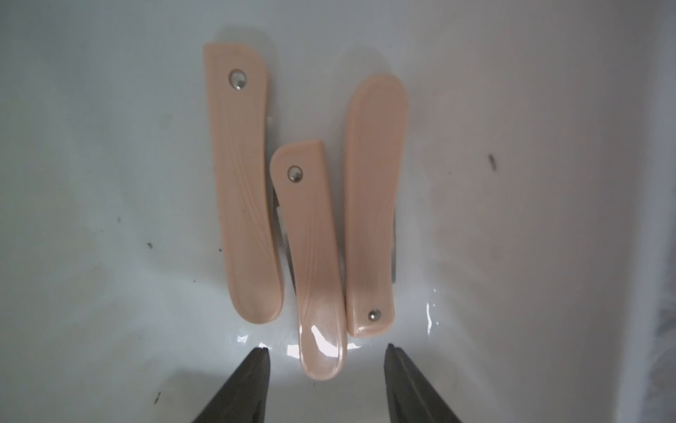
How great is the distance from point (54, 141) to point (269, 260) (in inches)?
3.73

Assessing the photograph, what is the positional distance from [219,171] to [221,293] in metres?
0.054

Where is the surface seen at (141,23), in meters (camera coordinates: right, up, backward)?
(-0.067, 0.066, -0.085)

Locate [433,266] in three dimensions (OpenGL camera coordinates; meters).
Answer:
(0.047, -0.019, -0.106)

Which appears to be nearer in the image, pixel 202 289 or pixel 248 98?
pixel 248 98

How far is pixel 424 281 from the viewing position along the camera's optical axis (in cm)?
10.8

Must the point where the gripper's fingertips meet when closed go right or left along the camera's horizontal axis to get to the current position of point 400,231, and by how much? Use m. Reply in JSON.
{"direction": "right", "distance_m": 0.031}

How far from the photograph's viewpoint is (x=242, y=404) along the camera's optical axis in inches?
2.64

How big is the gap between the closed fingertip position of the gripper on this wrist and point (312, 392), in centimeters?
4.5

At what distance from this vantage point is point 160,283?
108mm

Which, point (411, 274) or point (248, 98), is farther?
point (411, 274)

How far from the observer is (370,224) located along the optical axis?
92 millimetres

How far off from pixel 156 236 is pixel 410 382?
0.111 m

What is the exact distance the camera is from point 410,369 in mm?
76

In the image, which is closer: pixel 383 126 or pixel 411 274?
pixel 383 126

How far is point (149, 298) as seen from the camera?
0.110m

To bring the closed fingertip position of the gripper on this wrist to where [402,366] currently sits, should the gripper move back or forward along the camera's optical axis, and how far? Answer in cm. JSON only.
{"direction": "back", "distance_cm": 1.7}

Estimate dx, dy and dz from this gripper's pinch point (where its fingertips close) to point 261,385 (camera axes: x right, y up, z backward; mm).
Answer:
(-24, -3, 13)

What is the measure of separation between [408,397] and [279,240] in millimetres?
69

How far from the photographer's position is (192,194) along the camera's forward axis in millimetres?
99

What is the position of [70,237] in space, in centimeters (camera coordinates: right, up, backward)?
(-11.1, -0.6, -10.1)

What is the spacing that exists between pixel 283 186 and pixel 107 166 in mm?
73

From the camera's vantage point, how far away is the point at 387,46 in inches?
3.42

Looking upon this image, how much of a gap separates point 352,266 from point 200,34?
0.099 metres

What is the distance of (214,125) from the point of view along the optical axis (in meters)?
0.085
